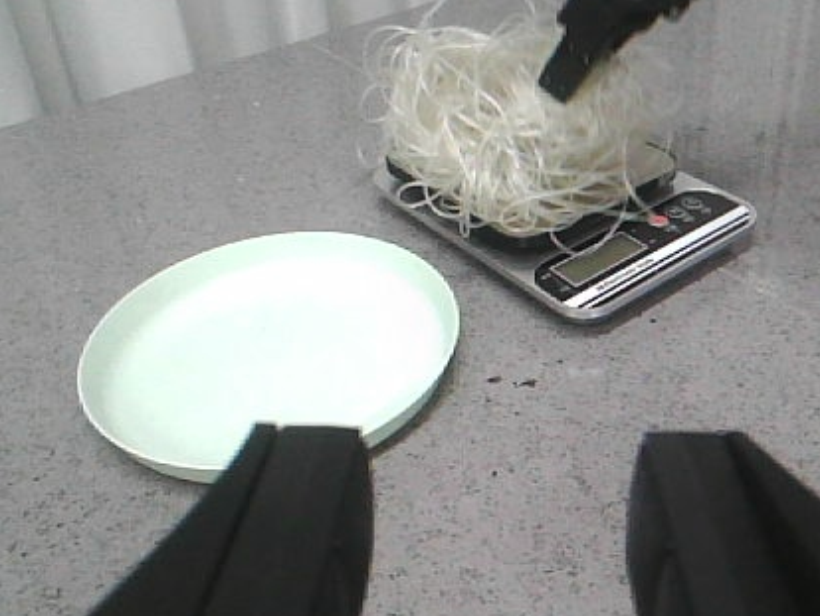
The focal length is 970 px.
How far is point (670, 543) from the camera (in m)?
0.095
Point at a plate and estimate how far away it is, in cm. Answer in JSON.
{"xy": [325, 329], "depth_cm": 50.8}
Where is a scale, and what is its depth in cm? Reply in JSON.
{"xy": [607, 266], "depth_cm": 51.4}
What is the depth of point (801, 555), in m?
0.086
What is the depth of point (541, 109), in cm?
51.5
